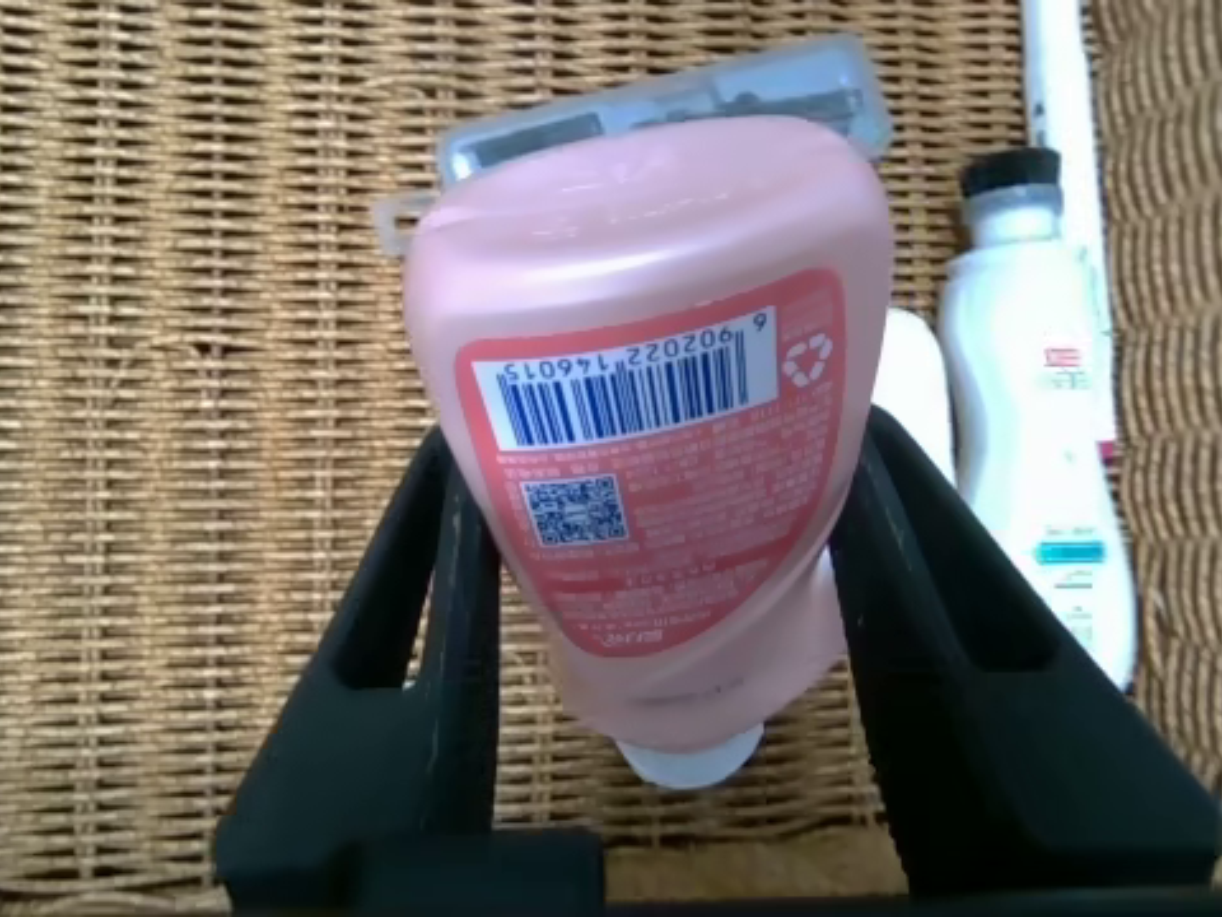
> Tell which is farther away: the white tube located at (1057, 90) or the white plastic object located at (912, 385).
The white tube.
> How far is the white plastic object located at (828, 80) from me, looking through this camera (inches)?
9.3 inches.
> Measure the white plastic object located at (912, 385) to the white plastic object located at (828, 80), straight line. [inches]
3.6 inches.
